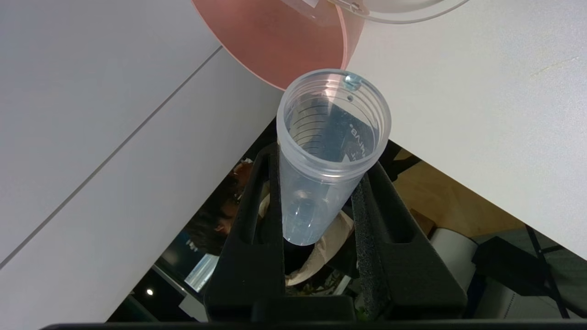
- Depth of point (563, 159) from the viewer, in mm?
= 240
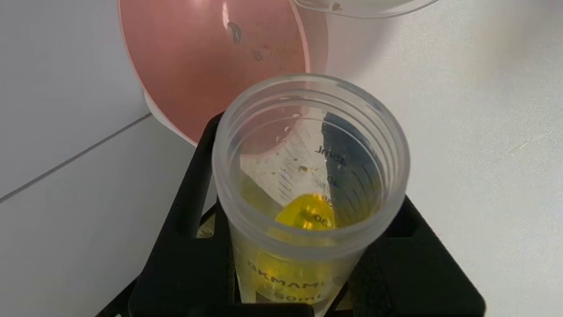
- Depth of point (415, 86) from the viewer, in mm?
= 243
